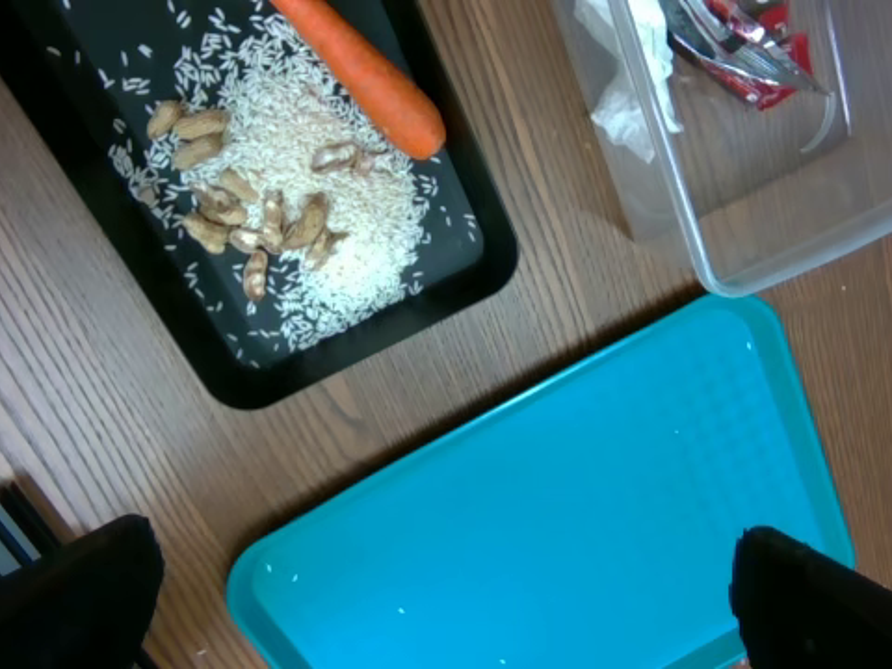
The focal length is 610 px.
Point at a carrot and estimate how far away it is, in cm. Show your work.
Pixel: (394, 103)
Endpoints: (344, 86), (380, 54)
Apparent span = √((380 − 344)² + (86 − 54)²) = 48 px
Actual span ≈ 2.4 cm
Distance from the camera = focal length × actual span ÷ apparent span = 610 × 2.4 ÷ 48 = 30.5 cm
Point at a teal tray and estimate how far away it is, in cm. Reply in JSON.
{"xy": [530, 549], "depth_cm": 43.2}
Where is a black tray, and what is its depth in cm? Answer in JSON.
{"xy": [249, 372], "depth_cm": 35.9}
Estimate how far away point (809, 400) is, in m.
0.440
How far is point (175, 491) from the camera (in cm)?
37.6
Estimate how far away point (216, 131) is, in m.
0.315
